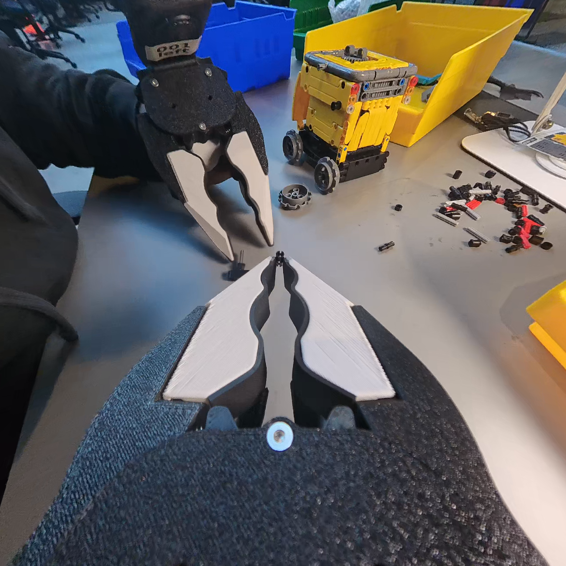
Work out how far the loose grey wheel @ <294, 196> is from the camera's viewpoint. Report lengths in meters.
0.276m
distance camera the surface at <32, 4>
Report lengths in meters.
2.868m
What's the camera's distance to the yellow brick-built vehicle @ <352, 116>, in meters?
0.247m
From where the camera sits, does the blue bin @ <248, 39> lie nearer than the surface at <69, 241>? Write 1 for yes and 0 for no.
0
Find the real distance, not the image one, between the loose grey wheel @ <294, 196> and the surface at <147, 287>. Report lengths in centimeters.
18.4cm
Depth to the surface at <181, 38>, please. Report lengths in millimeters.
153mm
